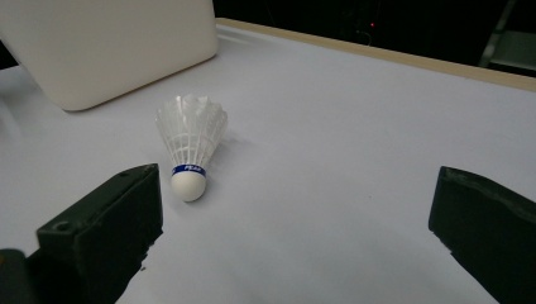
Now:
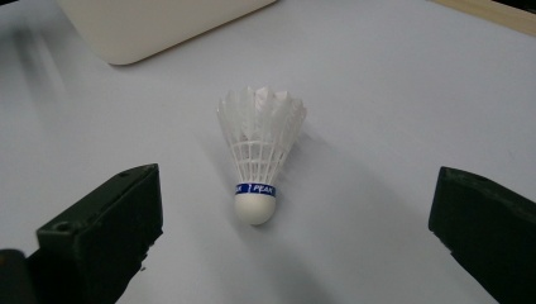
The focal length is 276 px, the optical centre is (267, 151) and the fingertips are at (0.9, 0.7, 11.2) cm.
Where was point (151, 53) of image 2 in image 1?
[103, 100]
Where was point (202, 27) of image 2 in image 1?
[150, 77]
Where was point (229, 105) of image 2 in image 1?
[163, 111]
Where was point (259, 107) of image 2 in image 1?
[185, 108]
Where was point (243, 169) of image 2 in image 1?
[176, 156]
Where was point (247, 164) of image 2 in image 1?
[179, 151]
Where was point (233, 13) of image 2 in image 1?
[176, 66]
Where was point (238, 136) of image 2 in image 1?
[171, 132]
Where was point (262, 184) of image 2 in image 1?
[192, 164]
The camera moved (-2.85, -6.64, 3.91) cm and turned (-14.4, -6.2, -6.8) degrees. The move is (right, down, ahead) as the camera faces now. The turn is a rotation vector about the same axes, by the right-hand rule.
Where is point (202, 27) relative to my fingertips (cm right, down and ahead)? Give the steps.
Same point in image 1: (150, 77)
Lens distortion: small
With the camera's turn undone = (150, 77) rotated by (14.4, 6.2, 6.8) degrees = (187, -13)
Disparity in y = -13 − 27 = -40 px
Pixels from centre = -13 − 151 = -164 px
Depth = (focal length × move down − pixels from centre × move ahead) / disparity = (276 × (-6.64) − (-164) × 3.91) / (-40) = (-1832.64 − (-641.24)) / (-40) = -1191.4 / (-40) = 29.8 cm
Right of the camera = (x − centre x) × depth / focal length = (202 − 267) × 29.8 / 276 = -7.0 cm
Down from the camera = (y − centre y) × depth / focal length = (27 − 151) × 29.8 / 276 = -13.4 cm
From the fingertips = (right, down, depth) − fingertips = (-7.0, -13.4, 29.8) − (0.9, 0.7, 11.2) = (-7.9, -14.1, 18.6) cm
Between the fingers? no
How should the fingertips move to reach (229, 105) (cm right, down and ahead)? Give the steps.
Same point in image 1: (163, 111)
Lens distortion: small
With the camera's turn undone = (163, 111) rotated by (14.4, 6.2, 6.8) degrees = (199, 28)
Disparity in y = 28 − 105 = -77 px
Pixels from centre = 28 − 151 = -123 px
Depth = (focal length × move down − pixels from centre × move ahead) / disparity = (276 × (-6.64) − (-123) × 3.91) / (-77) = (-1832.64 − (-480.93)) / (-77) = -1351.71 / (-77) = 17.6 cm
Right of the camera = (x − centre x) × depth / focal length = (229 − 267) × 17.6 / 276 = -2.4 cm
Down from the camera = (y − centre y) × depth / focal length = (105 − 151) × 17.6 / 276 = -2.9 cm
From the fingertips = (right, down, depth) − fingertips = (-2.4, -2.9, 17.6) − (0.9, 0.7, 11.2) = (-3.3, -3.6, 6.4) cm
Between the fingers? no
